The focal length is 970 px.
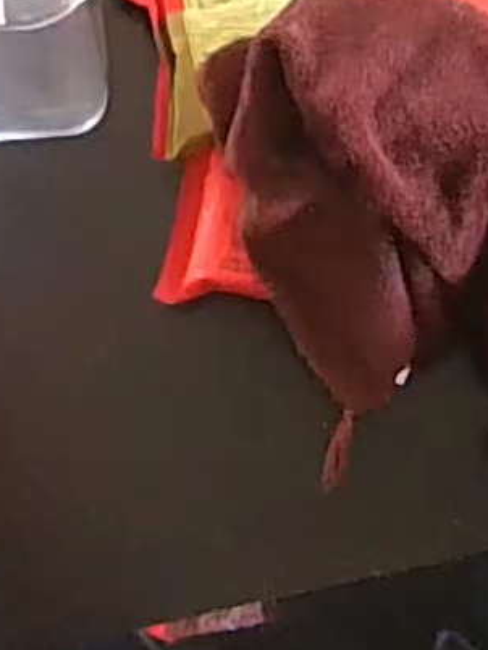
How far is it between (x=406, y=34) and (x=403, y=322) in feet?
0.337

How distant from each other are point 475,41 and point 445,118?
3.1 cm

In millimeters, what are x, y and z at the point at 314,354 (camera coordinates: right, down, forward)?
(26, 11, 359)

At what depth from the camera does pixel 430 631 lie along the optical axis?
0.497m

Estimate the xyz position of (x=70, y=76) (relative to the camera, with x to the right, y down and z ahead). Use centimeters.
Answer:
(-6.9, -9.9, 39.9)

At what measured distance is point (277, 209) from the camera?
1.065 ft

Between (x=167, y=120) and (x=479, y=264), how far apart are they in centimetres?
13.0

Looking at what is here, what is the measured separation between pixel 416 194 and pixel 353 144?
30 millimetres

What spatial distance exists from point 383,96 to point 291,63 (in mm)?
28

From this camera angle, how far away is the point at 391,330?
1.119ft

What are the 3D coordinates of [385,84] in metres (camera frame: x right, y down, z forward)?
(0.040, -0.068, 0.274)

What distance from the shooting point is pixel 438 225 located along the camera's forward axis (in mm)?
294

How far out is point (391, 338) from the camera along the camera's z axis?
34.4cm

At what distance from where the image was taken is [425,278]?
33.0 centimetres

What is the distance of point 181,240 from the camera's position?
37.4 centimetres

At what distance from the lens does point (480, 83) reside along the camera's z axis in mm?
280

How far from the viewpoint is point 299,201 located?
0.317 metres

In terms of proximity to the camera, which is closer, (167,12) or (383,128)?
(383,128)

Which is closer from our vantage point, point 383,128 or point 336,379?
point 383,128

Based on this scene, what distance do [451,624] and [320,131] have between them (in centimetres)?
33.1

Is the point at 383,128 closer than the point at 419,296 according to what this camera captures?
Yes
